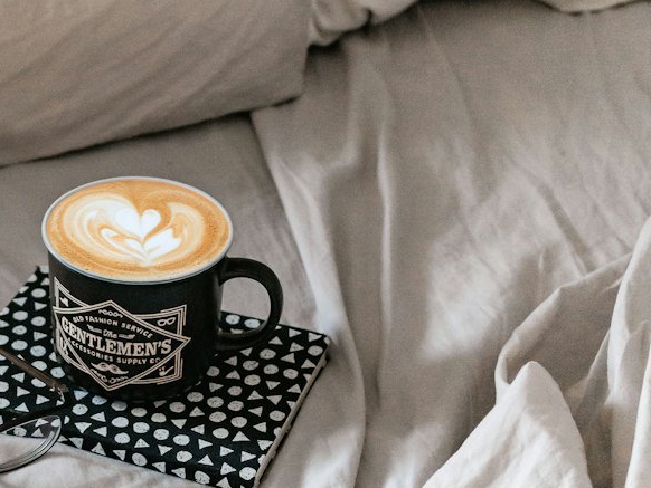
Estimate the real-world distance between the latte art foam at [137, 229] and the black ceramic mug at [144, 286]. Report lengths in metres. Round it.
roughly 0.06 m
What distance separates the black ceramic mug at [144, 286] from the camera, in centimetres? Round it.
roughly 105 cm
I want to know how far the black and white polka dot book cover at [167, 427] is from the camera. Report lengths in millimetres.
roughly 1069 mm
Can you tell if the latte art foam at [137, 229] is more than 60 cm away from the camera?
yes
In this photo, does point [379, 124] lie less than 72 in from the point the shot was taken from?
yes
